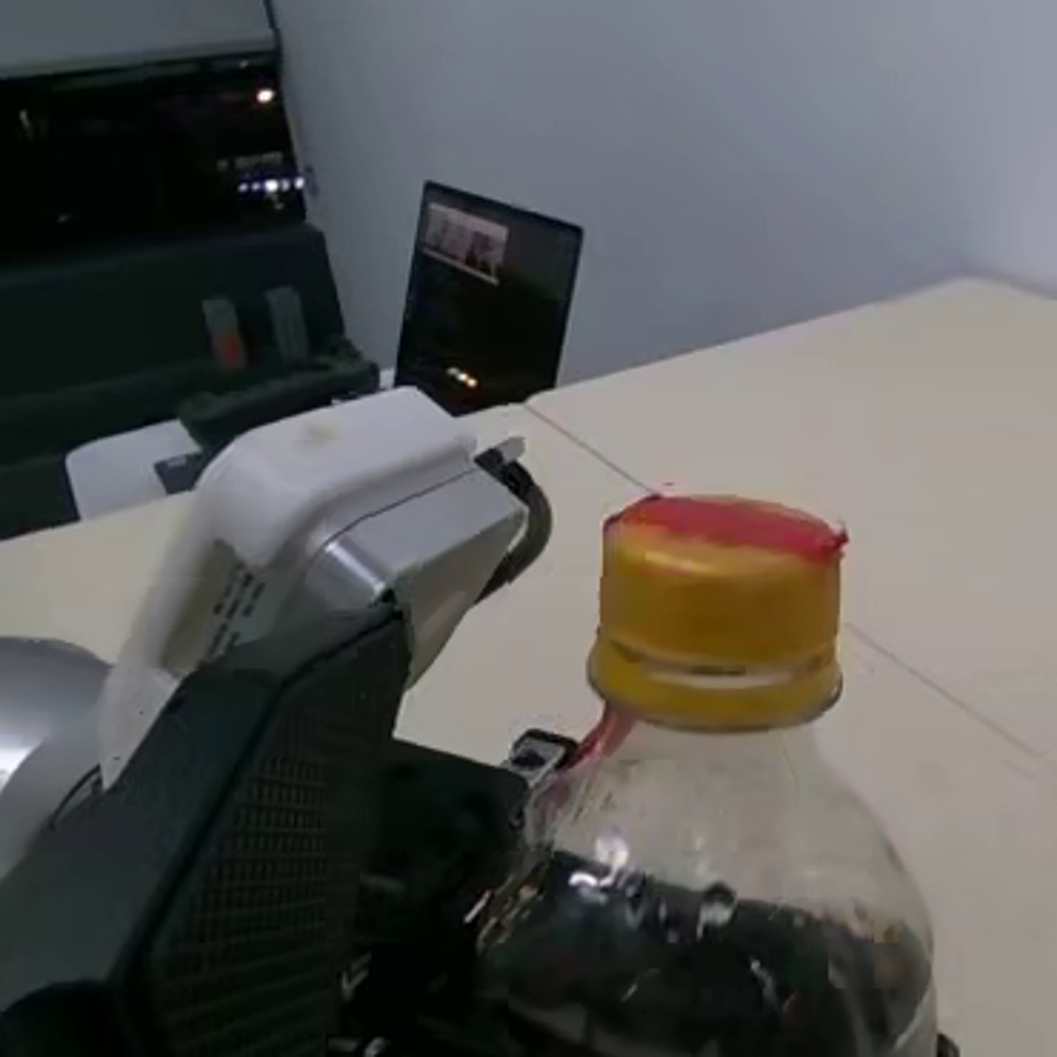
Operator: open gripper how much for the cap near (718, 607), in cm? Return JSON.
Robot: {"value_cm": 2.6}
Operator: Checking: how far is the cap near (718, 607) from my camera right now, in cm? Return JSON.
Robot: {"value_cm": 11.9}
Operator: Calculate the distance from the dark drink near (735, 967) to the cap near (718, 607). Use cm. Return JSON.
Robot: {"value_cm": 4.4}
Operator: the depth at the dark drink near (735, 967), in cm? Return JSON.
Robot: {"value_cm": 12.9}
